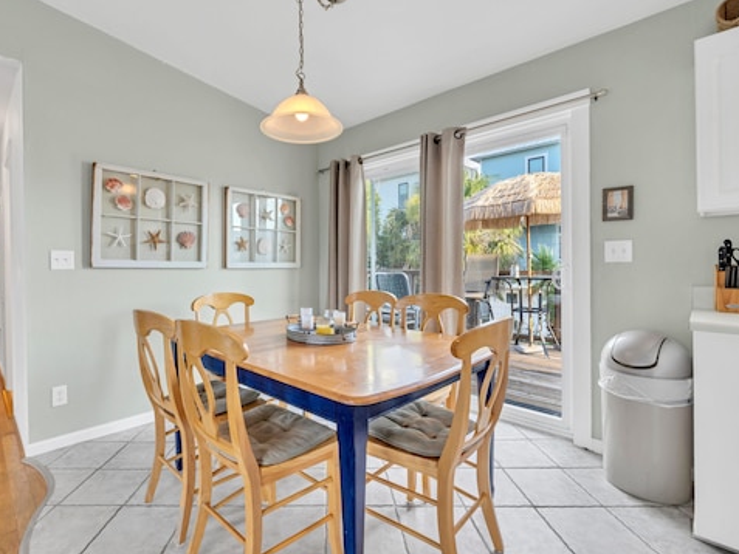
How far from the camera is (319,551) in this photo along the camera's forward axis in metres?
1.59

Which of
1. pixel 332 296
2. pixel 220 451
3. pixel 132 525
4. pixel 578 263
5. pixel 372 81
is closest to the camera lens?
pixel 220 451

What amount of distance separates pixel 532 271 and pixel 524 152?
2.89 ft

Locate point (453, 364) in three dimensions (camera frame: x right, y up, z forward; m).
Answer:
(0.30, -0.32, 1.52)

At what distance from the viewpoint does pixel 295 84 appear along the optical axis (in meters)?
3.07

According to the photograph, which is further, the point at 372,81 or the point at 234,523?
the point at 372,81

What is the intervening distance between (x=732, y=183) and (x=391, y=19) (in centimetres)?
190

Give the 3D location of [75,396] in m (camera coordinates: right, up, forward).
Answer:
(-1.92, -0.78, 2.39)

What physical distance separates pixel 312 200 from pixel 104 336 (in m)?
2.25

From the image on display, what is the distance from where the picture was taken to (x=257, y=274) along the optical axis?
3493 millimetres

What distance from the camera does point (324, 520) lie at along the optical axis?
142cm

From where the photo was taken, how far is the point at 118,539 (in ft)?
5.15

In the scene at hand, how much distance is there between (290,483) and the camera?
209cm

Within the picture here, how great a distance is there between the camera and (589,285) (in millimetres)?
2495

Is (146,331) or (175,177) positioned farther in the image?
(175,177)

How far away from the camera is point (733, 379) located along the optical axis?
166 cm

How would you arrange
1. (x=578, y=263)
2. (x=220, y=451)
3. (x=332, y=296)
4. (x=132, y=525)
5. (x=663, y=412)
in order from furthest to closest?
(x=332, y=296)
(x=578, y=263)
(x=663, y=412)
(x=132, y=525)
(x=220, y=451)

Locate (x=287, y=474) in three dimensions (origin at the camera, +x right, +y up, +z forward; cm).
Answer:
(-29, -68, 135)

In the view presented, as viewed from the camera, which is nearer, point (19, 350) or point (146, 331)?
point (146, 331)

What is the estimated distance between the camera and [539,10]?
2246 mm

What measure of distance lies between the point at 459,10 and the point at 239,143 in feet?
6.49

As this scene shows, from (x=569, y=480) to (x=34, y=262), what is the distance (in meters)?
3.27

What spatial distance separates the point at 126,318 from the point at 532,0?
317cm
